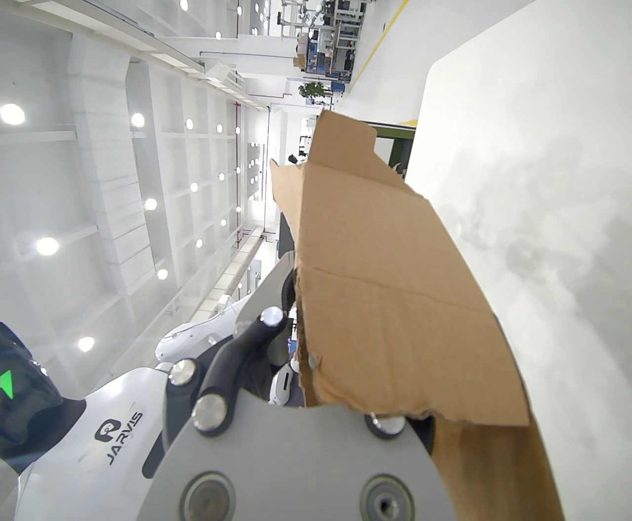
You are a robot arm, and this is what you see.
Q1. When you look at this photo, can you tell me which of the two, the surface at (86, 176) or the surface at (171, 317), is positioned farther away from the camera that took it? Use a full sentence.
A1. Checking the surface at (86, 176) against the surface at (171, 317), the farther from the camera turns out to be the surface at (171, 317).

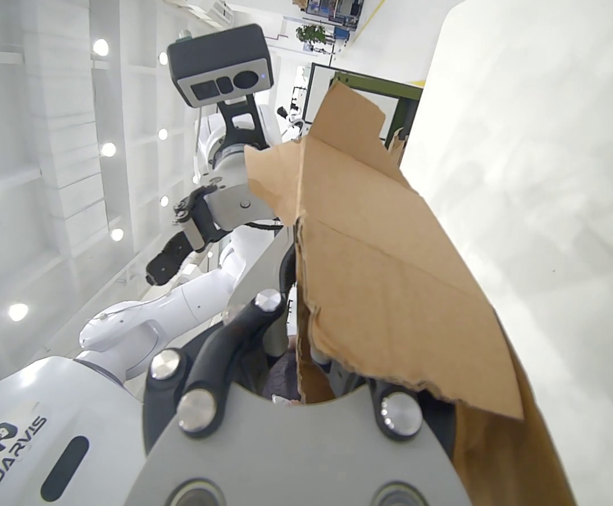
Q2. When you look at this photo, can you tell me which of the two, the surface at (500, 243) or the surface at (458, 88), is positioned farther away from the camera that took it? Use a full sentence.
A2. Checking the surface at (500, 243) against the surface at (458, 88), the farther from the camera turns out to be the surface at (458, 88).

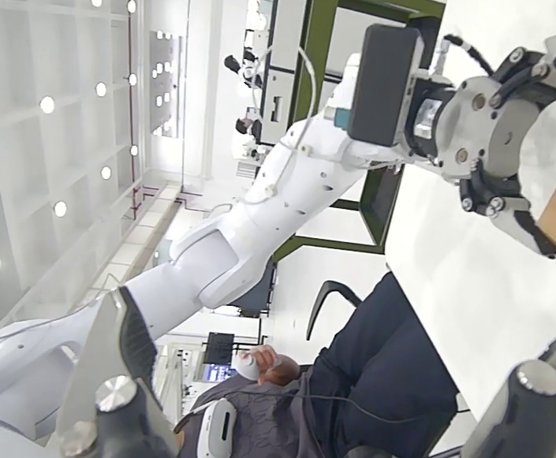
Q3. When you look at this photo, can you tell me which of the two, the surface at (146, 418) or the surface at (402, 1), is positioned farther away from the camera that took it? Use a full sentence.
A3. Checking the surface at (146, 418) against the surface at (402, 1), the farther from the camera turns out to be the surface at (402, 1).

